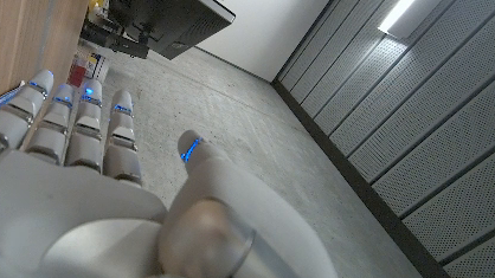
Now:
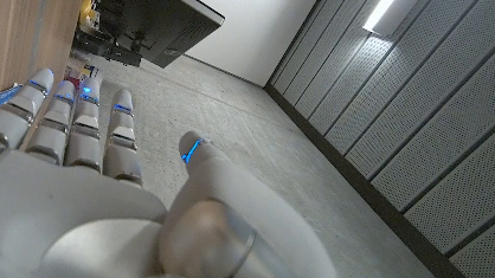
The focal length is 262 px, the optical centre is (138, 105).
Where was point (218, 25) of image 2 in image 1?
[228, 22]
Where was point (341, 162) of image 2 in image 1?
[344, 164]
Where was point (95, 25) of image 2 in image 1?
[104, 12]
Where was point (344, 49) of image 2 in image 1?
[356, 48]
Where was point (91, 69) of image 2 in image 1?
[98, 57]
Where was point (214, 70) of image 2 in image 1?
[222, 63]
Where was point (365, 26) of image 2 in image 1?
[380, 27]
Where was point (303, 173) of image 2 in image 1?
[304, 173]
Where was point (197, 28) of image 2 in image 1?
[206, 25]
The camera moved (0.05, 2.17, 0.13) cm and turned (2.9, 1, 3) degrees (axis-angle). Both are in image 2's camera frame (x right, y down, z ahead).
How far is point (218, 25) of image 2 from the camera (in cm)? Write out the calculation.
Match in image 1: (228, 22)
Lens distortion: small, but non-square pixels can throw off triangulation
Depth: about 73.9 cm
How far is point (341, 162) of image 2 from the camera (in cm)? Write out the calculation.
Match in image 1: (344, 164)
Lens distortion: small, but non-square pixels can throw off triangulation
Depth: about 151.4 cm
